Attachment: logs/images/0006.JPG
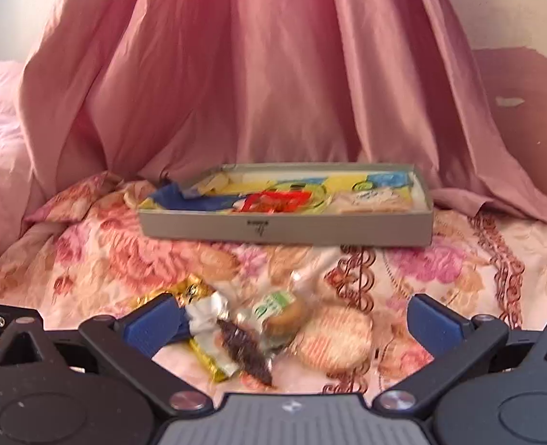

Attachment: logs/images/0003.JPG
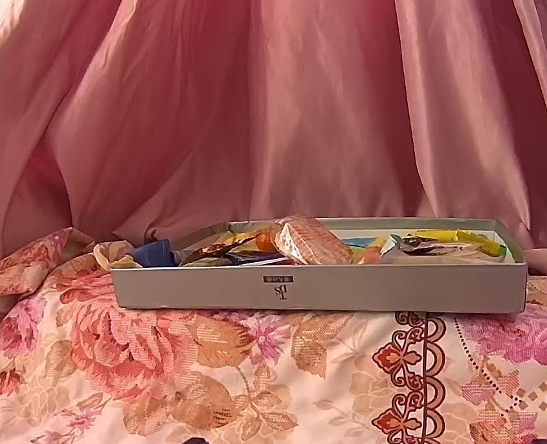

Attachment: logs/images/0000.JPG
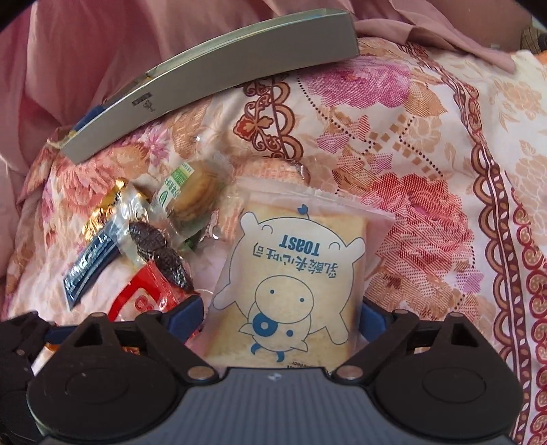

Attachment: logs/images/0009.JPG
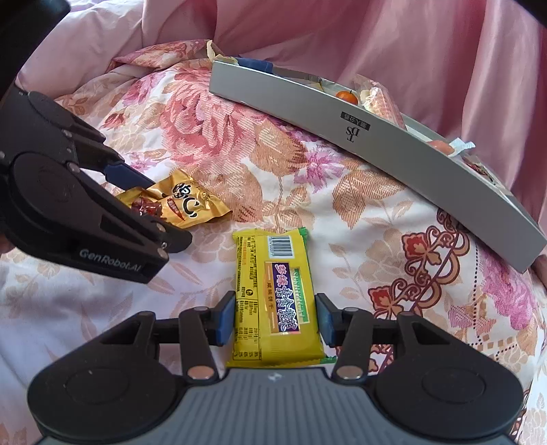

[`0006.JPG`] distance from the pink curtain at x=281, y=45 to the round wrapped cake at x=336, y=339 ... 19.0 inches.
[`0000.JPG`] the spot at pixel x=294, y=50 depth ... 5.6 inches.
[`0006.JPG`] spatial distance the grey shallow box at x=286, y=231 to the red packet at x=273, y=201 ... 5.1 inches.
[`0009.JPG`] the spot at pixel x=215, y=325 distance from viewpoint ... 3.7 inches.
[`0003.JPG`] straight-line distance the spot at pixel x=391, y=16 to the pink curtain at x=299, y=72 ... 5.6 inches.
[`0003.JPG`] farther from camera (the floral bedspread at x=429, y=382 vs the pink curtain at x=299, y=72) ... The pink curtain.
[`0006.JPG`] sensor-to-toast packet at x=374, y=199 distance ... 14.8 inches.
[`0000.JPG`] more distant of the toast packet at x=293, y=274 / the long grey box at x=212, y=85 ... The long grey box.
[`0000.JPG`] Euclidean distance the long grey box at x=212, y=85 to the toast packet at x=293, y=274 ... 6.2 inches.
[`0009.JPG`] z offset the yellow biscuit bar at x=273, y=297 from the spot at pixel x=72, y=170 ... 1.8 inches.
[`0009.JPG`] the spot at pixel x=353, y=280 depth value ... 7.1 inches.
